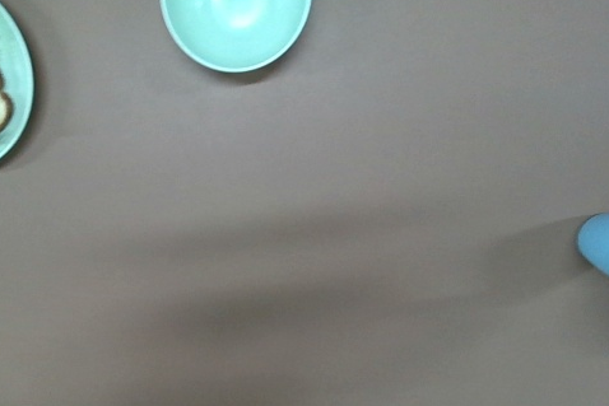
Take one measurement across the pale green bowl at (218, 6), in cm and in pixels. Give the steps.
Physical size ~ 13.6 cm
Endpoints: (161, 6), (310, 6)
Size in the image = 310 - 161 = 149 px
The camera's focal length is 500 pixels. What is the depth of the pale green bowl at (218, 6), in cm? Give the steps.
Distance from the camera = focal length * physical size / size in the image = 500 * 13.6 / 149 = 45.6 cm
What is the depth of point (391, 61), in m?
0.500
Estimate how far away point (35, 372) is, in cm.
59.9
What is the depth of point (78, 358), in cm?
59.3
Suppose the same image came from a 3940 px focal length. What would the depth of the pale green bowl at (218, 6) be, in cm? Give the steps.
Distance from the camera = focal length * physical size / size in the image = 3940 * 13.6 / 149 = 359.6 cm
